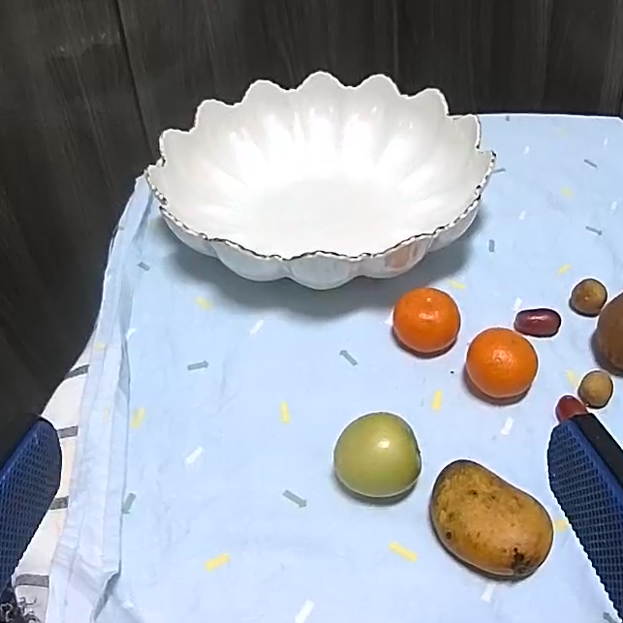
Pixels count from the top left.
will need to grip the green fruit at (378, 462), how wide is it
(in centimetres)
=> I'd put it at 4.6 cm.
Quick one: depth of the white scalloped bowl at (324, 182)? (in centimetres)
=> It's about 56.1 cm away.
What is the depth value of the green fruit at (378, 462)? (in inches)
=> Looks like 11.6 in.
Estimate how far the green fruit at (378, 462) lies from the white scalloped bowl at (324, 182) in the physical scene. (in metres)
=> It's about 0.318 m.
